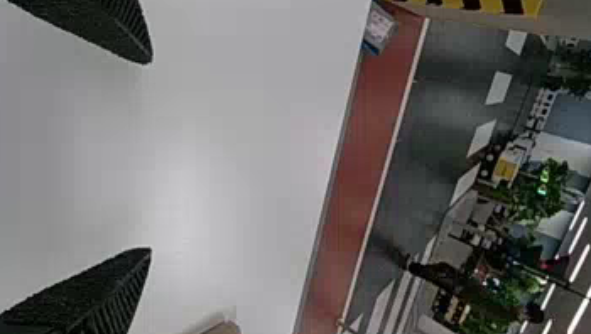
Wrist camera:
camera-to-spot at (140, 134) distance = 1ft
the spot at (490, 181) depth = 27ft
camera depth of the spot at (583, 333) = 20ft
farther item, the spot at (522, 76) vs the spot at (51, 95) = the spot at (522, 76)
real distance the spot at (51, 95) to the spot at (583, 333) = 27ft
